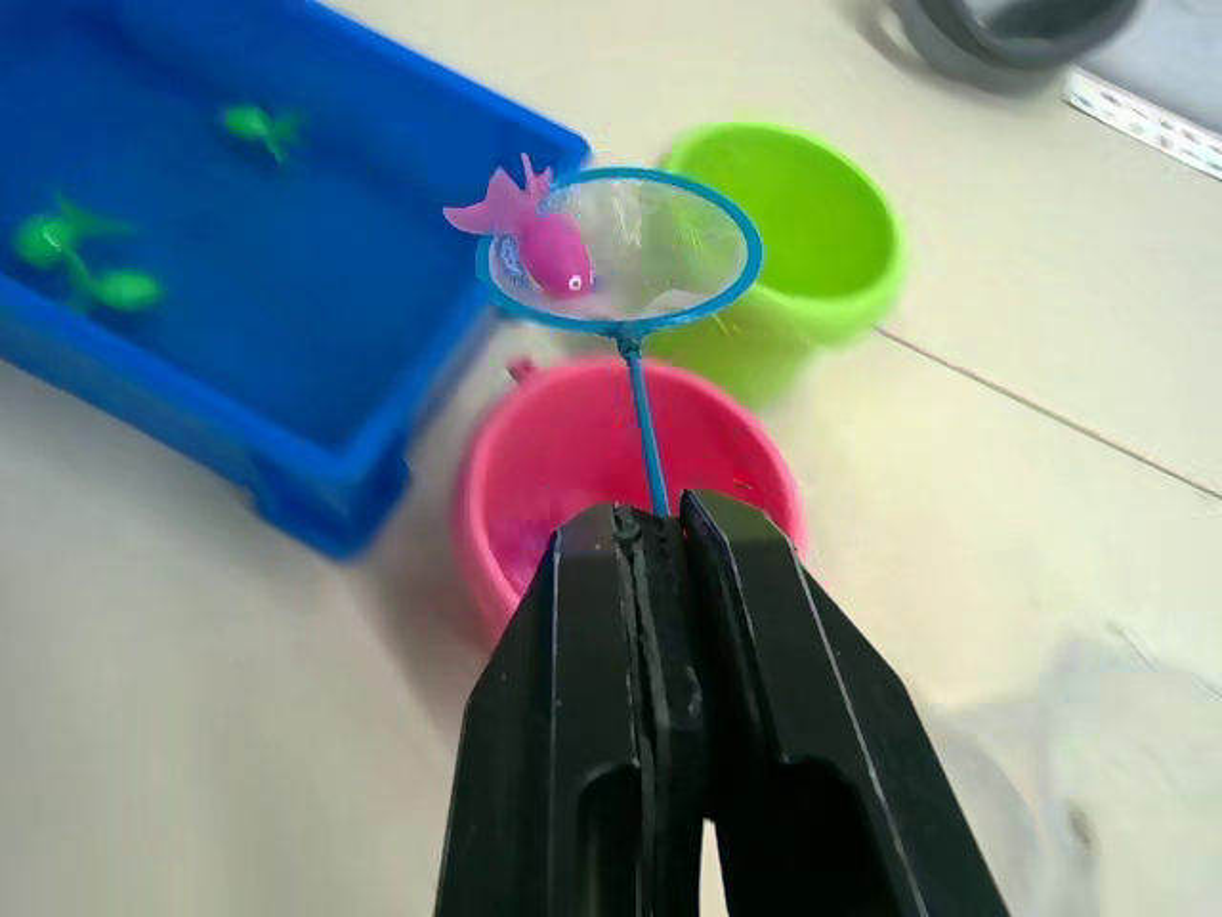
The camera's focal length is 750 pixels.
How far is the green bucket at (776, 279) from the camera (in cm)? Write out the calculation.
Real size ~ 12.5 cm
Edge pixels: (765, 403), (791, 131)
Size in pixels = sqrt((791 - 765)**2 + (403 - 131)**2) = 273 px
Distance from the camera = focal length * real size / size in pixels = 750 * 12.5 / 273 = 34.3 cm
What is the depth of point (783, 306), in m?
0.276
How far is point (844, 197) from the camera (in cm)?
34.1
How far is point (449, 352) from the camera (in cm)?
25.6
